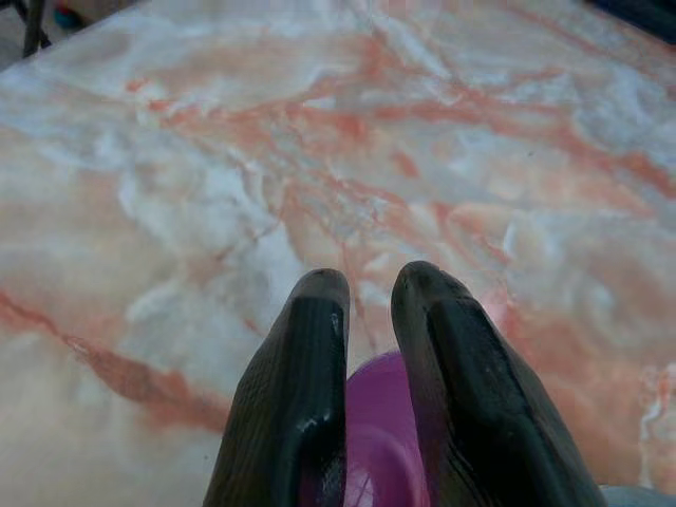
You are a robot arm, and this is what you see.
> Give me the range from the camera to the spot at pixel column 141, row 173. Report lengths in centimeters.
25.7 centimetres
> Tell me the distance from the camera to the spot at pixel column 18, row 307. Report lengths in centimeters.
19.8 centimetres
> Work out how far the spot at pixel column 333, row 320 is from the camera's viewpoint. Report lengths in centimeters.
7.3 centimetres
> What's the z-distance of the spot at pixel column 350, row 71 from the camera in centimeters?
37.5 centimetres
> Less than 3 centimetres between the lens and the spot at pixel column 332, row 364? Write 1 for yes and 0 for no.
0
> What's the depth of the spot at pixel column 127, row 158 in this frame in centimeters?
26.0 centimetres
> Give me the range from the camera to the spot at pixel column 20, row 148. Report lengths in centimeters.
24.4 centimetres
